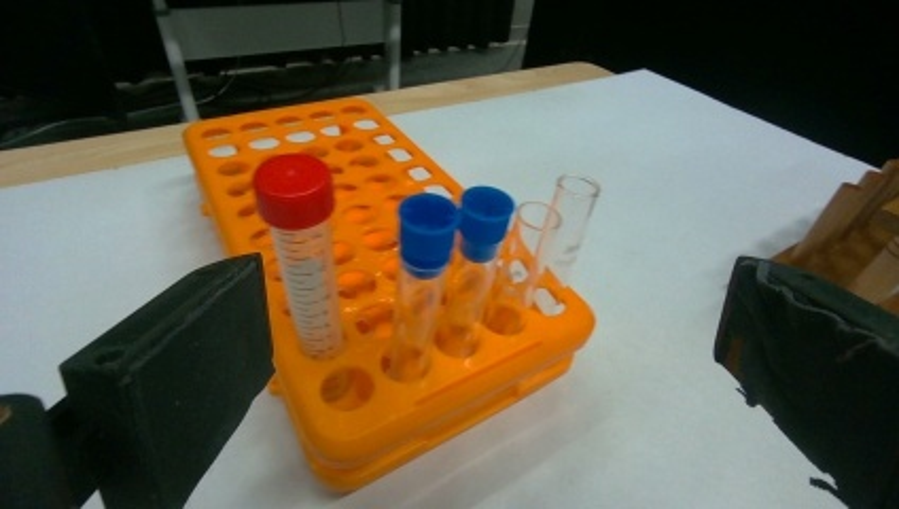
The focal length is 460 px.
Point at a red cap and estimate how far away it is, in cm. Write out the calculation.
Position in the image: (291, 179)
Opposite edges: (255, 191), (331, 191)
Span in the image = 331 − 255 = 76 px
Real span ≈ 1.9 cm
Distance = focal length × real span ÷ span in the image = 460 × 1.9 ÷ 76 = 11.5 cm
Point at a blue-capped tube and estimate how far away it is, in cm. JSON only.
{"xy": [429, 213], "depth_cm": 12.3}
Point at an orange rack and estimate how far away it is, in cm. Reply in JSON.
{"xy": [369, 418], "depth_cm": 15.1}
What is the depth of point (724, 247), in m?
0.324
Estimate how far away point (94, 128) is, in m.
1.550
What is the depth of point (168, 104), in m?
1.745
